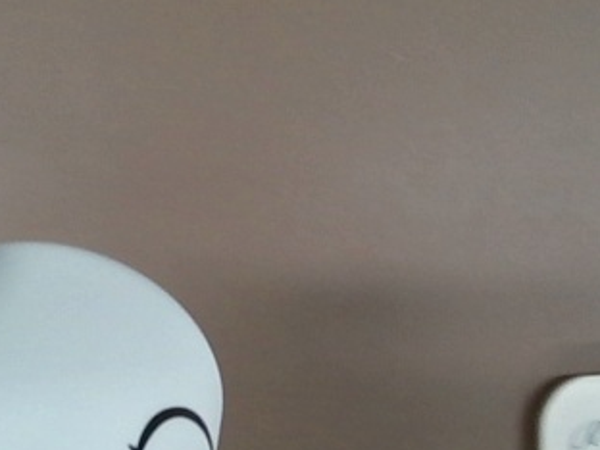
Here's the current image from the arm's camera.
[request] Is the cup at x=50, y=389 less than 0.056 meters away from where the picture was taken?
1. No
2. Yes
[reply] 1.
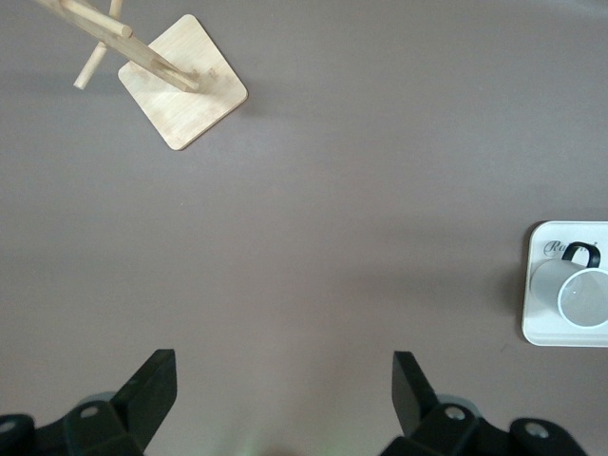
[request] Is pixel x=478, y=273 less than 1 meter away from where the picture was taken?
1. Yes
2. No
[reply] 1.
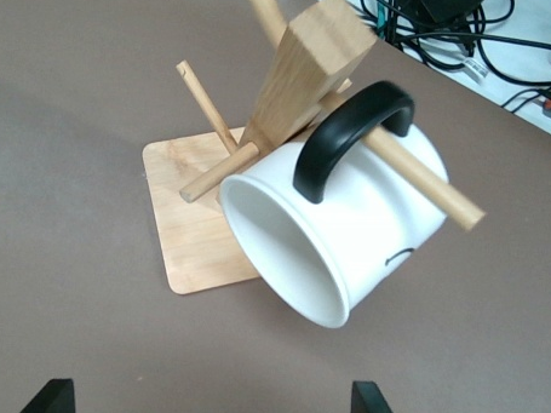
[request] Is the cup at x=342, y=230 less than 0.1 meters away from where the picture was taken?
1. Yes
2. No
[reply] 2.
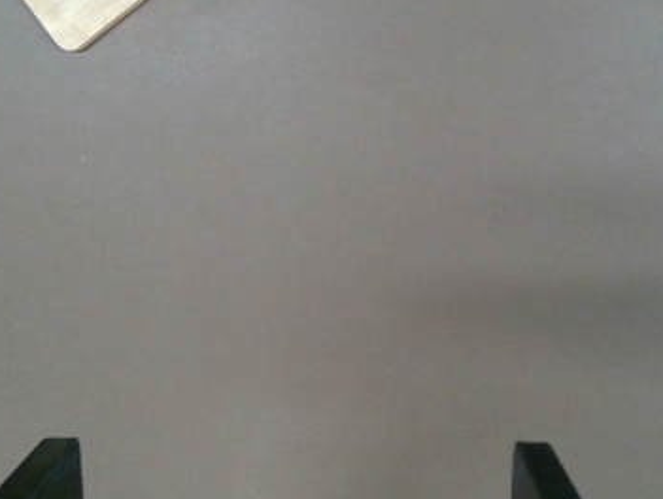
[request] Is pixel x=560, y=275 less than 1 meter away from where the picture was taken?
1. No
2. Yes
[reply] 2.
